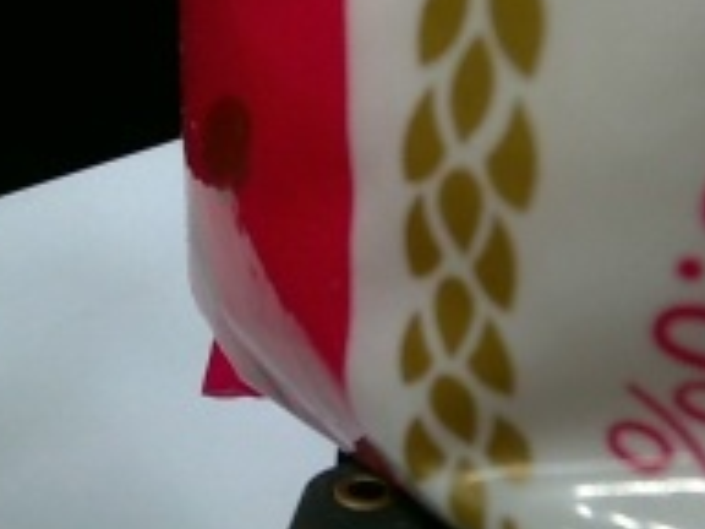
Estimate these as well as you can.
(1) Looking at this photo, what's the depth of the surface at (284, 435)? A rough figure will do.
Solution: 10 inches
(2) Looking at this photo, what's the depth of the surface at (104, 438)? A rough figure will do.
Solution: 10 inches
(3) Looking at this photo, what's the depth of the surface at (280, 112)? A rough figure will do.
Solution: 3 inches
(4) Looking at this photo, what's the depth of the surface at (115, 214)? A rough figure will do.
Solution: 15 inches
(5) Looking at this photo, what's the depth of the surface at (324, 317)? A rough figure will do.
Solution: 3 inches
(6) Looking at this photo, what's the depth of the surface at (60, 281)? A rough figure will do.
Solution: 13 inches
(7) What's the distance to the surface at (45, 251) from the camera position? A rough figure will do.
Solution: 14 inches
